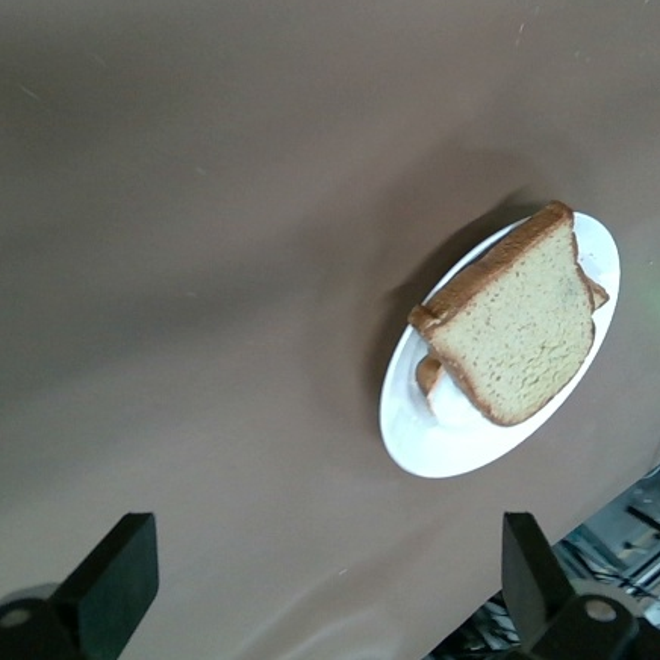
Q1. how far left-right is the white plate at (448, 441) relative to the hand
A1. 7.3 cm to the right, more or less.

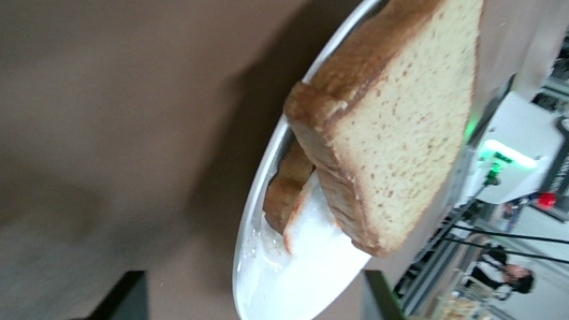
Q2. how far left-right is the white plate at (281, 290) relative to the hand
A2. 1.0 cm to the right, more or less.

